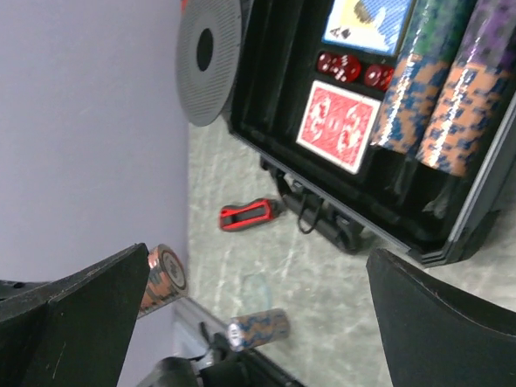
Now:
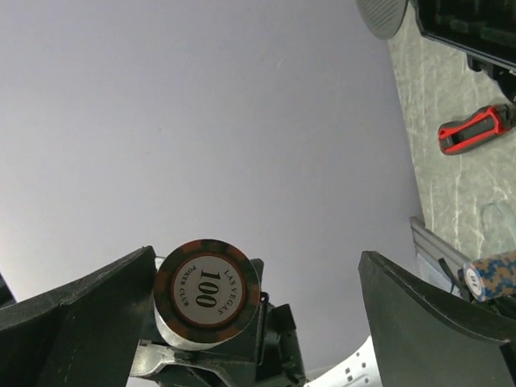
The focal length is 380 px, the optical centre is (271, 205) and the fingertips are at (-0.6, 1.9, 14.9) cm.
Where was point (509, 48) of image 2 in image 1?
[288, 160]
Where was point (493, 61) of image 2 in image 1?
[278, 165]
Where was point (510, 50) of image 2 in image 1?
[288, 161]
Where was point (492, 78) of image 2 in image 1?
[274, 177]
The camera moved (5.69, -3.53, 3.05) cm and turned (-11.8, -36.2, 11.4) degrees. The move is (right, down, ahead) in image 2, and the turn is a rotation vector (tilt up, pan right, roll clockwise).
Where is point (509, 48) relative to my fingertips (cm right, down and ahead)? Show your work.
Same point in image 1: (288, 160)
Lens distortion: too large to triangulate
Estimated depth ~ 25.7 cm
Right of the camera ~ 16.3 cm
Down from the camera ~ -10.7 cm
From the fingertips = (right, down, depth) - fingertips = (16.3, -10.7, 25.7) - (-0.6, 1.9, 14.9) = (16.9, -12.6, 10.8) cm
Between the fingers? no
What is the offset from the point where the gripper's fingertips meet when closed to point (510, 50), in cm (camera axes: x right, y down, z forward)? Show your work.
Same point in image 1: (288, 161)
Lens distortion: small
Corrected for the turn = (288, 161) rotated by (11.8, 36.2, -11.4) degrees = (561, 18)
Parallax in x = 561 - 510 = 51 px
Pixels from centre = 561 - 271 = 290 px
Depth = (focal length * move right - pixels from centre * move ahead) / parallax = (380 * 5.69 - 290 * 3.05) / 51 = (2162.2 - 884.5) / 51 = 1277.7 / 51 = 25.1 cm
Right of the camera ~ 16.0 cm
Down from the camera ~ -10.4 cm
From the fingertips = (right, down, depth) - fingertips = (16.0, -10.4, 25.1) - (-0.6, 1.9, 14.9) = (16.6, -12.3, 10.2) cm
Between the fingers? no
